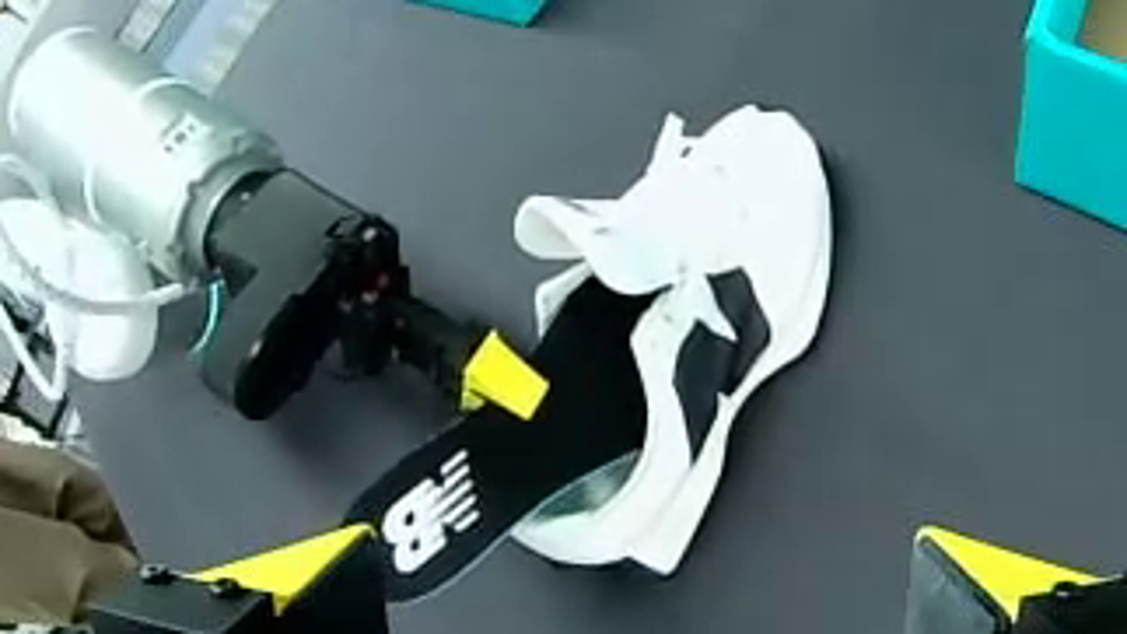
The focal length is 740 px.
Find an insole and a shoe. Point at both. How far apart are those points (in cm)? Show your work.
Insole: pixel (449, 499), depth: about 31.0 cm
Shoe: pixel (722, 225), depth: about 39.1 cm
Gap across the image: about 18.0 cm
Depth gap = 39.1 - 31.0 = 8.1 cm
Straight-line distance = sqrt(gap across the image^2 + depth gap^2) = sqrt(18.0^2 + 8.1^2) = 19.7 cm
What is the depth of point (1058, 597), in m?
0.075
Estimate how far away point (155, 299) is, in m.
0.358
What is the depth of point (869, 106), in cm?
46.7
